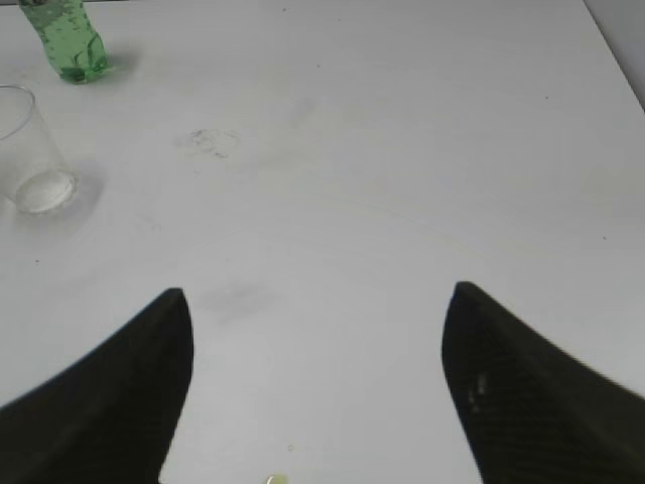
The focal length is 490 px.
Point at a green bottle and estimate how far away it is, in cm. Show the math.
Position in the image: (75, 49)
Endpoints: (44, 46), (89, 22)
Size in pixels = sqrt((89 - 44)^2 + (46 - 22)^2) = 51 px
True size ≈ 5.3 cm
Distance = focal length * true size / size in pixels = 490 * 5.3 / 51 = 50.9 cm
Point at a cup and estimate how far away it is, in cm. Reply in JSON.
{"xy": [36, 180], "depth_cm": 41.8}
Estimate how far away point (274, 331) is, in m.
0.358
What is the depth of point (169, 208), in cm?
43.4
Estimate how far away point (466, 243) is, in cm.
39.8
